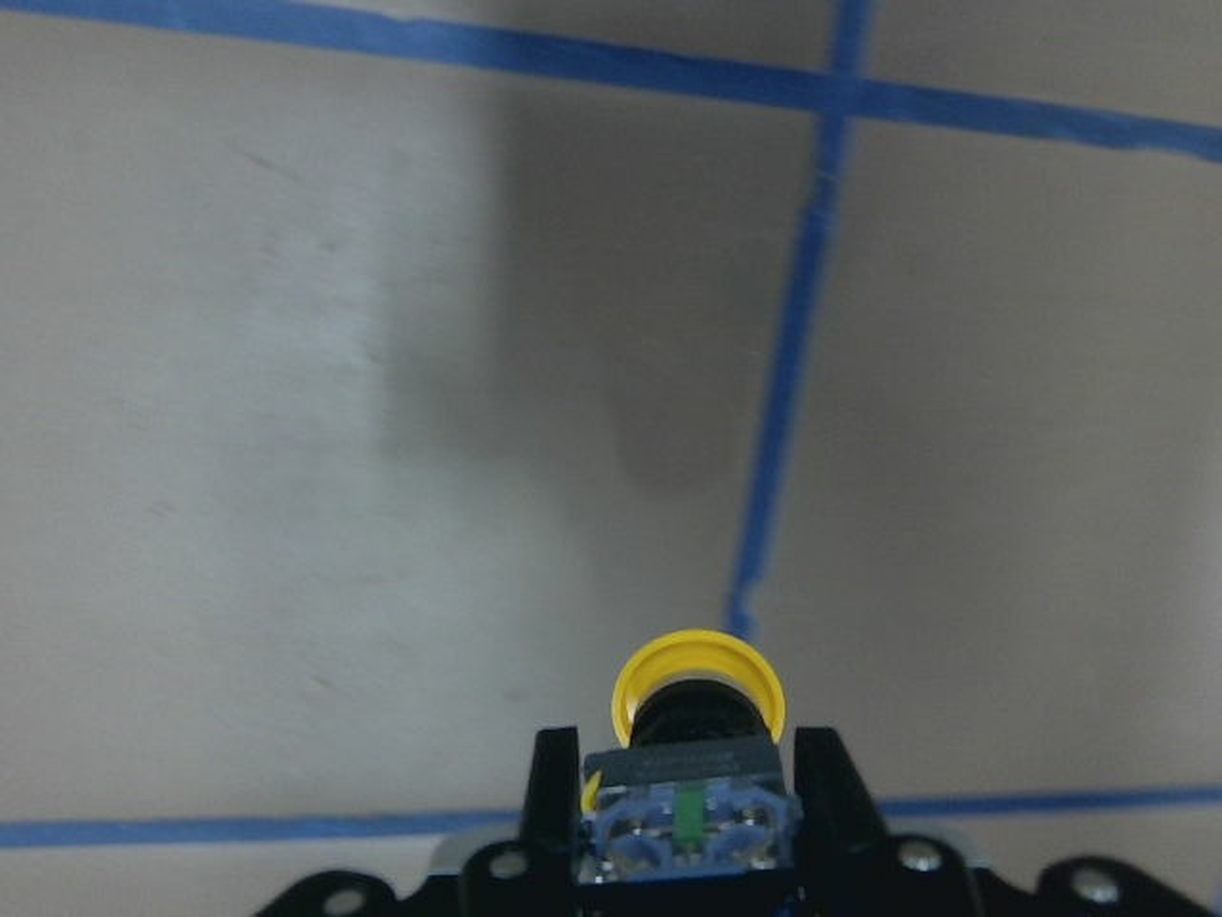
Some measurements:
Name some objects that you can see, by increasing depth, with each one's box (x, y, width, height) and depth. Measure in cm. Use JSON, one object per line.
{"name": "blue tape", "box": [0, 0, 831, 109], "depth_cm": 21.4}
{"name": "blue tape", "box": [857, 80, 365, 82], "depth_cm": 24.8}
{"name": "blue tape", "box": [726, 0, 147, 640], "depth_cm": 25.7}
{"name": "blue tape", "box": [0, 812, 519, 36], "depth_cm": 28.9}
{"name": "blue tape", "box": [880, 785, 342, 33], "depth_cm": 35.2}

